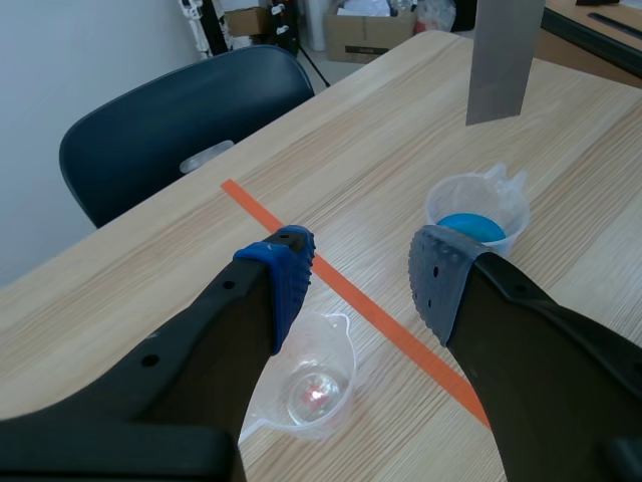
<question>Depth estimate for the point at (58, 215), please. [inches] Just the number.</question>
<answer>45.3</answer>
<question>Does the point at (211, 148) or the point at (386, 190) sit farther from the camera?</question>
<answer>point at (211, 148)</answer>
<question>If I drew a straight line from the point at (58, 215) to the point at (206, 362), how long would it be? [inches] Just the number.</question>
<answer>51.7</answer>
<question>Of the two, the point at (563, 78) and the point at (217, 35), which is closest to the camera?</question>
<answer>point at (563, 78)</answer>
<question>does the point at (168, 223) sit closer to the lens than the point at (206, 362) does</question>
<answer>no</answer>
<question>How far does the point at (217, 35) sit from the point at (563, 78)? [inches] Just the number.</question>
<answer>64.6</answer>
